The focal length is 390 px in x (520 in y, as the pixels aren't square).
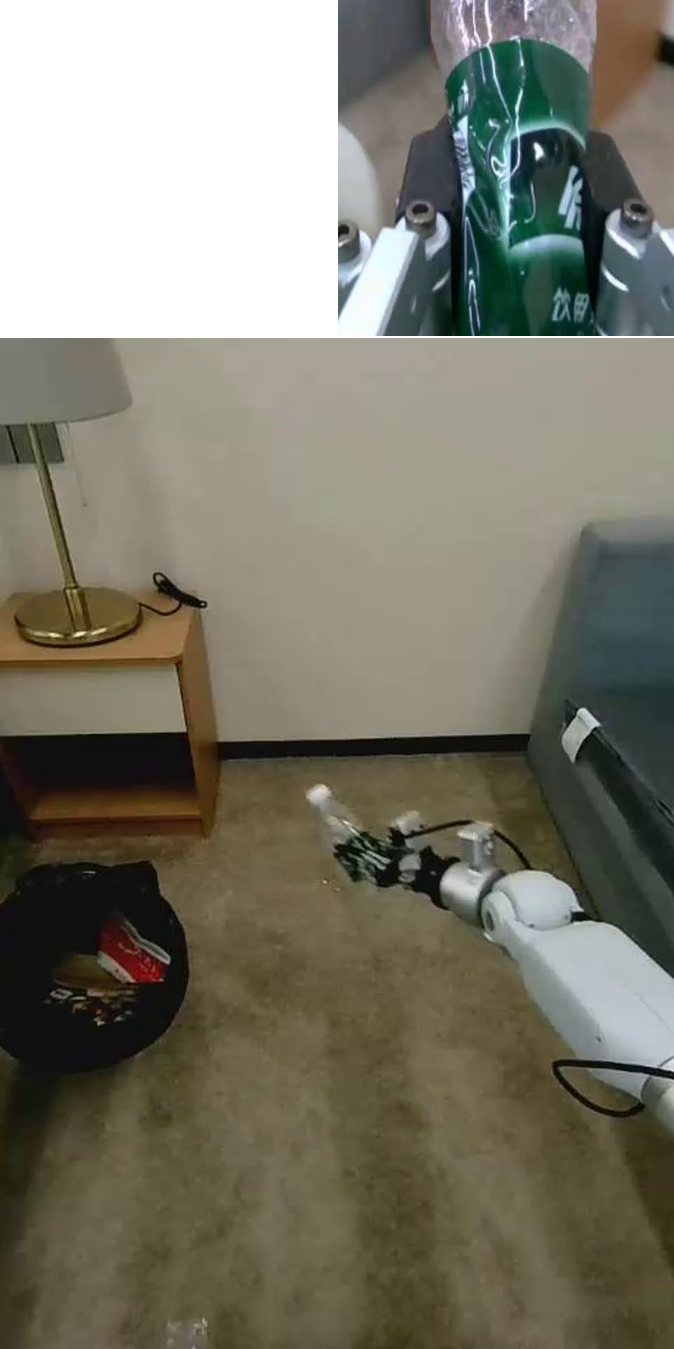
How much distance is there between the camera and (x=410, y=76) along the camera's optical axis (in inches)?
35.34

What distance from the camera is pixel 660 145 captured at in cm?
73.2

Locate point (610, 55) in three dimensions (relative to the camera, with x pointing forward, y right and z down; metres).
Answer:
(0.699, 0.182, -0.149)

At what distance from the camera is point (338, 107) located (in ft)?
2.645

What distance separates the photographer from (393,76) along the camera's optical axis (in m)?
0.898

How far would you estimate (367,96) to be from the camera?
0.850 meters

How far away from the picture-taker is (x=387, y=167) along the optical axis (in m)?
0.709

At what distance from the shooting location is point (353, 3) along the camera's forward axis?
759 millimetres

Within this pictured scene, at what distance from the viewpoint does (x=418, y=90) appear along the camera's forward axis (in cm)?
86.3

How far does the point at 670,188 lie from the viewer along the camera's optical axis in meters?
0.665
